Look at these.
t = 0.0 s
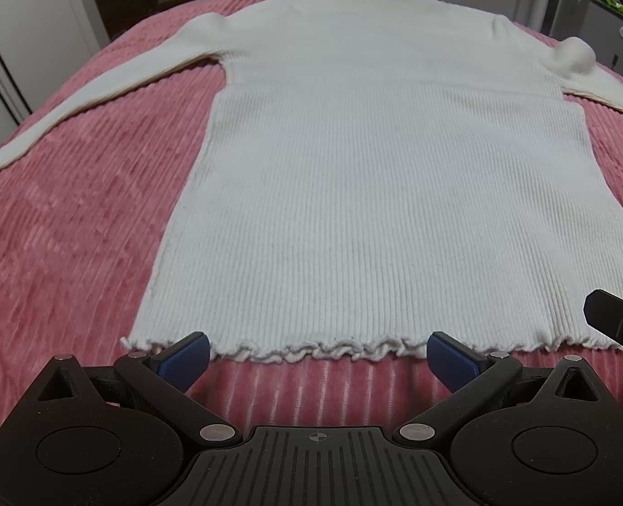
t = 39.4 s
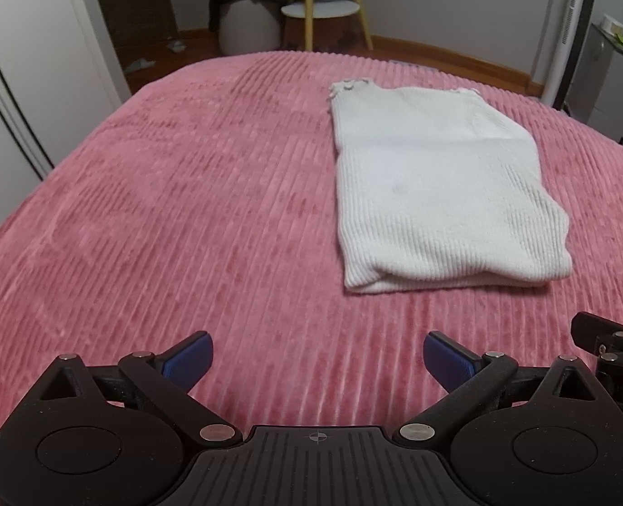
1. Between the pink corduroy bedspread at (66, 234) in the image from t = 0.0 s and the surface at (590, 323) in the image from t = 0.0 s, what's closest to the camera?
The surface at (590, 323) in the image from t = 0.0 s.
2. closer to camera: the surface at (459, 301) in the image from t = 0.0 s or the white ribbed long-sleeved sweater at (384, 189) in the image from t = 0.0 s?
The surface at (459, 301) in the image from t = 0.0 s.
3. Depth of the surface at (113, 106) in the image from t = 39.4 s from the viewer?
Around 1.117 m.
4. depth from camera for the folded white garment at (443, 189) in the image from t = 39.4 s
Around 0.264 m.
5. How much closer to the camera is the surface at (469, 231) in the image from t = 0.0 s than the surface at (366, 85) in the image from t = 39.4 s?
0.165 m.
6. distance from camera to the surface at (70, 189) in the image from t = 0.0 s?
Around 0.251 m.
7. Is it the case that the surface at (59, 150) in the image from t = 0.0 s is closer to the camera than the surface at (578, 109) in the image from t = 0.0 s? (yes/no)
No.
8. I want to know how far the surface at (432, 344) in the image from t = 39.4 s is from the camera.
Around 0.133 m.
